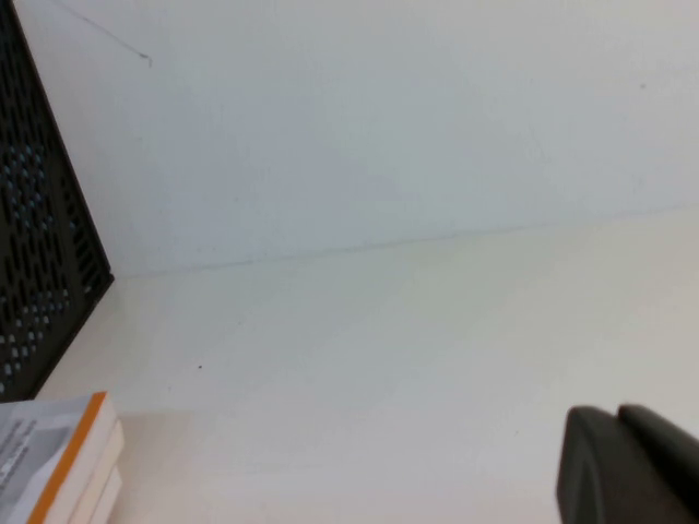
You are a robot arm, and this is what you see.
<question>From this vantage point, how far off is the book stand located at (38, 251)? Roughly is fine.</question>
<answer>0.53 m</answer>
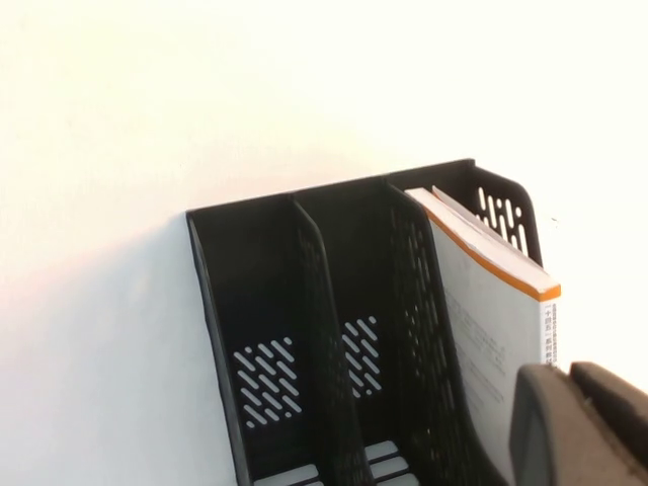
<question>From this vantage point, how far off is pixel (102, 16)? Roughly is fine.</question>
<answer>0.44 m</answer>
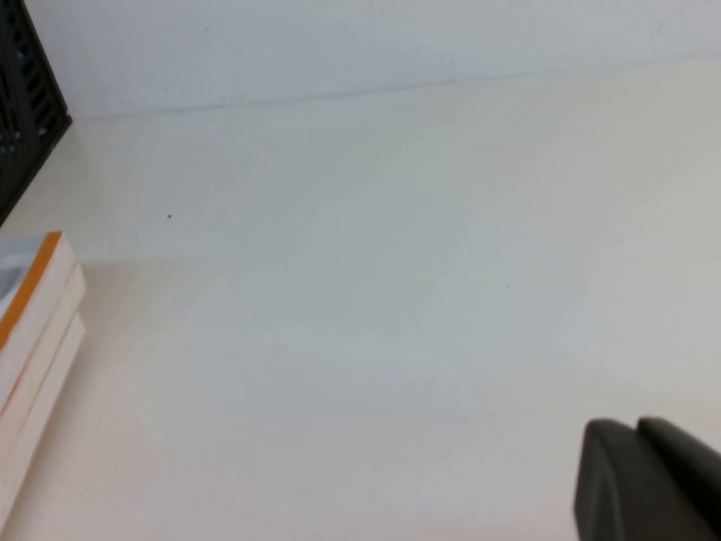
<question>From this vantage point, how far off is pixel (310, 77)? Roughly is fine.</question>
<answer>0.58 m</answer>
